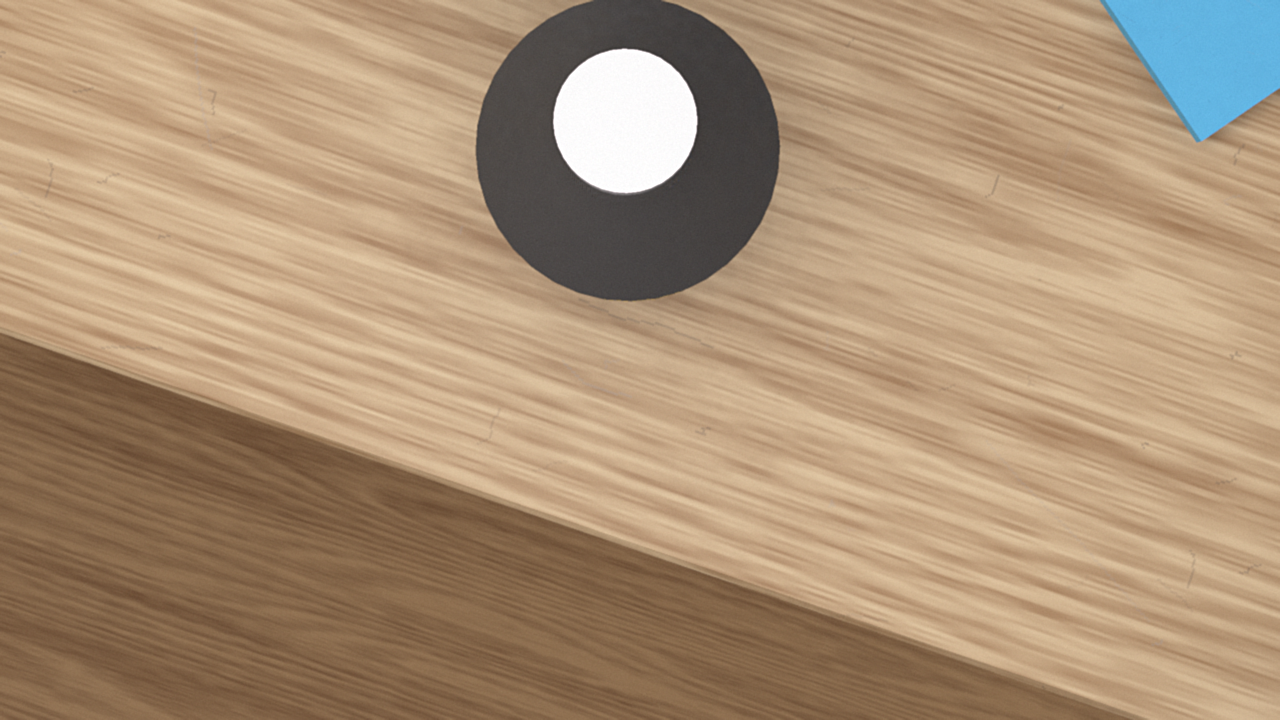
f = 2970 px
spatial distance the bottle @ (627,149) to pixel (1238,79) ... 0.349 m
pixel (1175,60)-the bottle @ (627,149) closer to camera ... the bottle @ (627,149)
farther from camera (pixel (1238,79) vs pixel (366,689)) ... pixel (366,689)
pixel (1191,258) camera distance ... 0.926 m
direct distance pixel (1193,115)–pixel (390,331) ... 0.258 m
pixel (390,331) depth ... 0.927 m
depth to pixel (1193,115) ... 0.916 m
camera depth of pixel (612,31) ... 0.714 m
